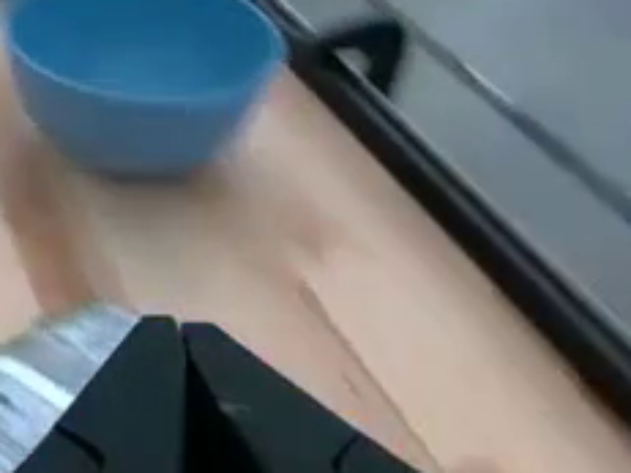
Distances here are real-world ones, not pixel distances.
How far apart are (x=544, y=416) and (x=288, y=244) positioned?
14.1 cm

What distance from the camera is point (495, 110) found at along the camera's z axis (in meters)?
2.514

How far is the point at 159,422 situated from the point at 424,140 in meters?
0.481

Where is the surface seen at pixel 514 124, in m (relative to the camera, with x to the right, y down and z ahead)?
(0.492, -0.291, 2.471)

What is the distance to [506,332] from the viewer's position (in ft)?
1.509

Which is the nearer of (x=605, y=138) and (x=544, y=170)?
(x=544, y=170)

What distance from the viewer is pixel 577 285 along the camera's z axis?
0.473 m

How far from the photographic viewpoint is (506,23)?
2944 mm

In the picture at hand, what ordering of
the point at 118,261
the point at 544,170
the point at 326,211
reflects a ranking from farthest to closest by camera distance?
1. the point at 544,170
2. the point at 326,211
3. the point at 118,261

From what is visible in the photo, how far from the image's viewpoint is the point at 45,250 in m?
0.420

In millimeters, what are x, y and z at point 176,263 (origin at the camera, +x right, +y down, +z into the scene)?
(-69, 14, 435)

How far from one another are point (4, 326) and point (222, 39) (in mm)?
221

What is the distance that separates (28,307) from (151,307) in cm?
5.7

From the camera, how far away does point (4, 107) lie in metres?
0.499

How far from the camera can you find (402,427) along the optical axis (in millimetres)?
395

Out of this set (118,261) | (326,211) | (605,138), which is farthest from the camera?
(605,138)

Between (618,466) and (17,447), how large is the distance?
25.3cm

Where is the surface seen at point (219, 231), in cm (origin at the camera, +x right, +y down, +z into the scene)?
(-5.0, -0.3, 46.4)

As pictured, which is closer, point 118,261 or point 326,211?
point 118,261

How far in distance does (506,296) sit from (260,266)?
0.124 meters

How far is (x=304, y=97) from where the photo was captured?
1.923ft

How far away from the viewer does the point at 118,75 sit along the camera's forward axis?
20.50 inches
